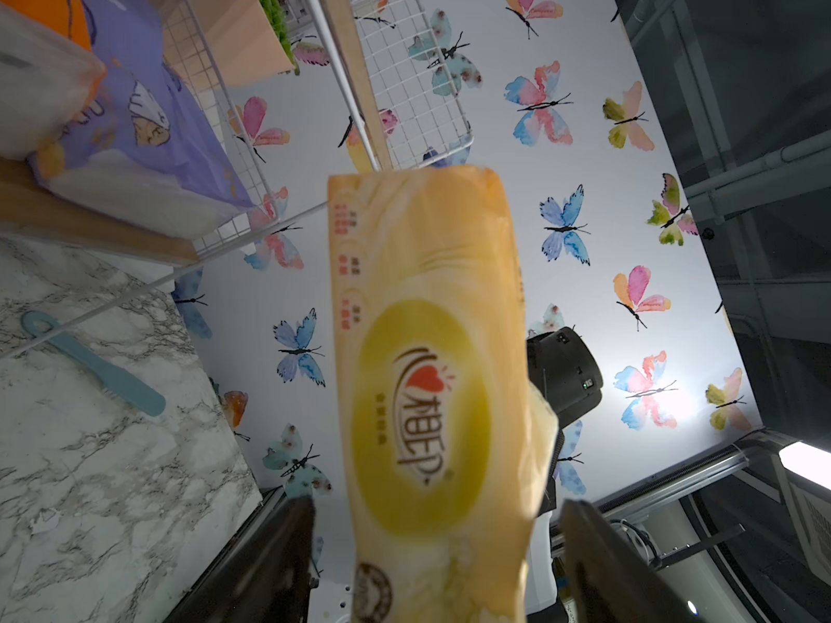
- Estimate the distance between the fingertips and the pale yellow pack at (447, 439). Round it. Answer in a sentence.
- Measured at the fingertips, my distance to the pale yellow pack at (447, 439) is 3 centimetres.
